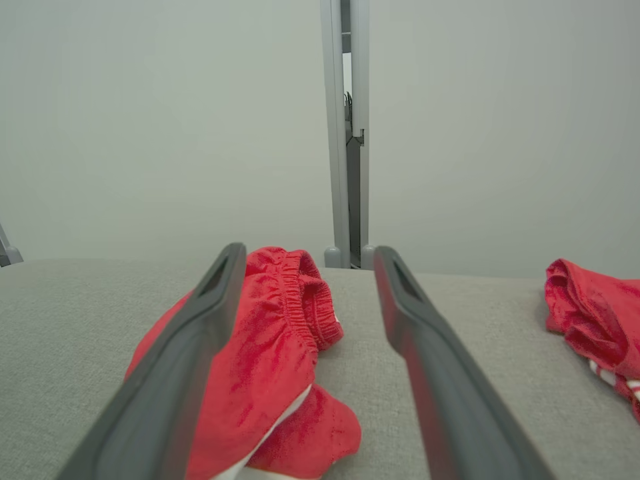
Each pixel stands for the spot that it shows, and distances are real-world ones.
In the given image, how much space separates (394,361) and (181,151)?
27.97 inches

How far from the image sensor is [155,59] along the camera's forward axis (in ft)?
2.304

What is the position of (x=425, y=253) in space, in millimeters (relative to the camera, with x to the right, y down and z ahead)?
(246, 31, 763)

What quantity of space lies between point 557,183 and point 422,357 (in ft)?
2.421

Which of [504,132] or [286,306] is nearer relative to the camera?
[286,306]

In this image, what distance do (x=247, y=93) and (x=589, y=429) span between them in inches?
28.68

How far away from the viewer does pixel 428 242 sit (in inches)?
29.54

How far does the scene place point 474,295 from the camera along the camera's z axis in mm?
358

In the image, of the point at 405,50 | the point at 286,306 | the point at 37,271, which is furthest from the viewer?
the point at 405,50

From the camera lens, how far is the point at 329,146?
70.2cm

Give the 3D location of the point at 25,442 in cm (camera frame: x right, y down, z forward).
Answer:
(-20.9, 14.3, 20.7)

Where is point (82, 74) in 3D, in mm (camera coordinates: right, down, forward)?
(-545, -381, 747)

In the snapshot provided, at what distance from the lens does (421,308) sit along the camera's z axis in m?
0.082

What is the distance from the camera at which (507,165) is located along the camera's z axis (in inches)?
25.61

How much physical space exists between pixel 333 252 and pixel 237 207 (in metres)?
0.260

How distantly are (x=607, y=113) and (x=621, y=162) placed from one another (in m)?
0.099

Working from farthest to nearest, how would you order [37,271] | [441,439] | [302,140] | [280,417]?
1. [302,140]
2. [37,271]
3. [280,417]
4. [441,439]

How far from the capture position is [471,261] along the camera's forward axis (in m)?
0.747

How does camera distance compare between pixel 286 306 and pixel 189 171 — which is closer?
pixel 286 306

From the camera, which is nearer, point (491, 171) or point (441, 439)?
point (441, 439)

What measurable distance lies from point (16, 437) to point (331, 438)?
23.1cm

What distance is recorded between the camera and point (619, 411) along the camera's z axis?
0.676 feet

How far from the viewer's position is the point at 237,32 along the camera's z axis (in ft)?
2.131
